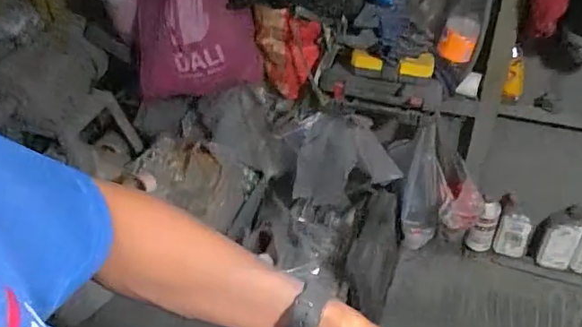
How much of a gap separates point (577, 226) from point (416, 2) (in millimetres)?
773

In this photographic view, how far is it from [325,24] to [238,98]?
1.086 feet

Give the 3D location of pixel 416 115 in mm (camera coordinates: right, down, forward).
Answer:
(285, -110, 1141)

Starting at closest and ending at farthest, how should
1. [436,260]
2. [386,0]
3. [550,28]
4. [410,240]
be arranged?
[550,28] < [386,0] < [410,240] < [436,260]

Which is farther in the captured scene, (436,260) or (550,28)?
(436,260)

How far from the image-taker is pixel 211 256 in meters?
0.420

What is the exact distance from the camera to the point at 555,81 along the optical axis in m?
1.210

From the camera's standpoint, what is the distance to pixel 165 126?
1518 mm

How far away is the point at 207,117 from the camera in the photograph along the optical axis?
1465 millimetres

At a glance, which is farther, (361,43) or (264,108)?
(264,108)

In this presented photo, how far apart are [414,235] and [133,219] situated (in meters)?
1.148

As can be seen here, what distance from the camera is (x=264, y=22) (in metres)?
1.193

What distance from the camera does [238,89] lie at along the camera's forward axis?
1.360 meters

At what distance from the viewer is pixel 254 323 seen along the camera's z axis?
0.411 metres

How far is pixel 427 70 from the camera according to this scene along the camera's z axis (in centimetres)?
116.3

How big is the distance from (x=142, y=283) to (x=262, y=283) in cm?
9.8

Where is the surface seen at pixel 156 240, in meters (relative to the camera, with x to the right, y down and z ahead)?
(-0.109, 0.063, 0.420)

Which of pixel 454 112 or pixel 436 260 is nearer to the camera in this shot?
pixel 454 112

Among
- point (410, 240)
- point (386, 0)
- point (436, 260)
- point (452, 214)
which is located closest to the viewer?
point (386, 0)

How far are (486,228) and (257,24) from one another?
2.897 ft

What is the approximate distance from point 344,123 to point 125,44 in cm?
60.8

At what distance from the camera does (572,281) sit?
4.779ft

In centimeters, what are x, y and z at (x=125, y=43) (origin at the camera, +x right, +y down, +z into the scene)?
(-42.8, -31.3, 134.5)
